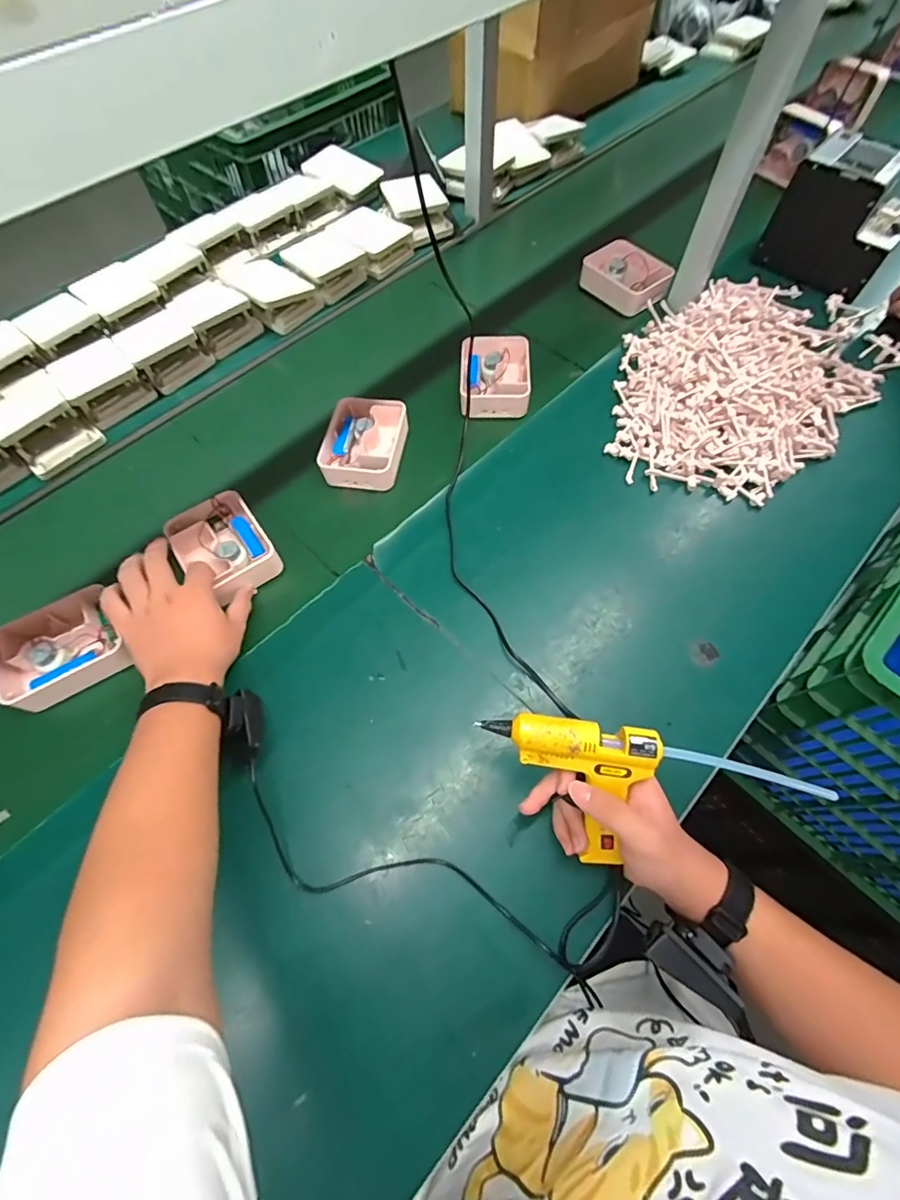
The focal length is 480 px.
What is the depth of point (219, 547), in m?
0.562
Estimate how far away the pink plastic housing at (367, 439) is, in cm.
65.7
